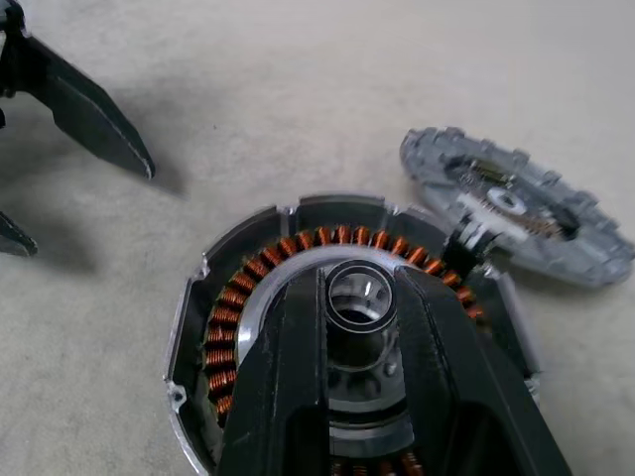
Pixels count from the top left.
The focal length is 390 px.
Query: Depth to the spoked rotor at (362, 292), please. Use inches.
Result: 4.4 inches
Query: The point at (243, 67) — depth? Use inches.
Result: 9.6 inches
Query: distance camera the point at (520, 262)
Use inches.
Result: 4.7 inches
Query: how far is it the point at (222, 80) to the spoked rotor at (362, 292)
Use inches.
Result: 7.0 inches
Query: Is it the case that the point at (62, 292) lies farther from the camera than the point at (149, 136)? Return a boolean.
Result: false
